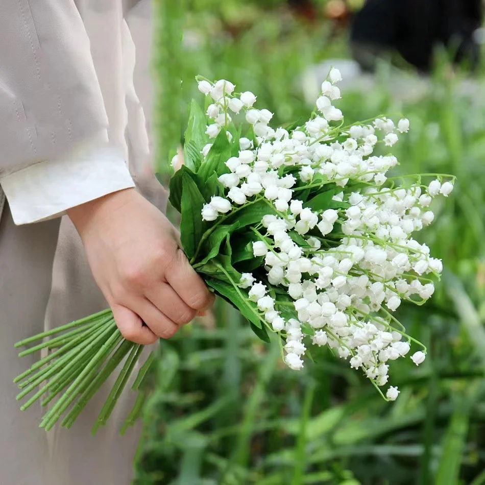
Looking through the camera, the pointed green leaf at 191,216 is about 67.6 centimetres away.
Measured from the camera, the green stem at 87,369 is 71.8 centimetres away.
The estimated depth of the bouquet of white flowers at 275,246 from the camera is 64.3 centimetres.
